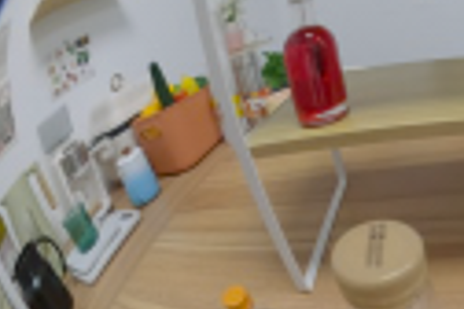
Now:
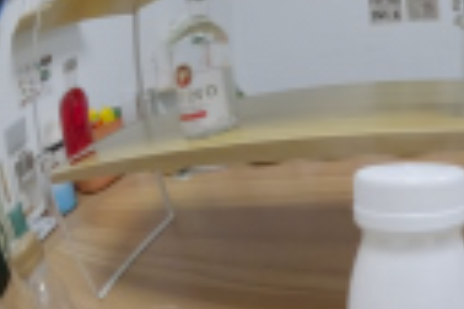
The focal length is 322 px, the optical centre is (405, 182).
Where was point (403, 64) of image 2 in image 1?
[456, 21]
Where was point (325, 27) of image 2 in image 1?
out of view
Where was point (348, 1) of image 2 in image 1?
out of view
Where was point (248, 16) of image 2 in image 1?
out of view
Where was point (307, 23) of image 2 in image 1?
out of view
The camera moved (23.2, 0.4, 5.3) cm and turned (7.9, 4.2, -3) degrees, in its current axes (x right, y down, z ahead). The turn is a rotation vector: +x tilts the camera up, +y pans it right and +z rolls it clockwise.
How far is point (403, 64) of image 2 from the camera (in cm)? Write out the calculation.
Match in image 1: (456, 21)
Lens distortion: too large to triangulate
Depth by eye ~ 185.8 cm
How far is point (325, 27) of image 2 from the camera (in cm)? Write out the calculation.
Match in image 1: out of view, so can't triangulate
Depth by eye ~ 175.6 cm
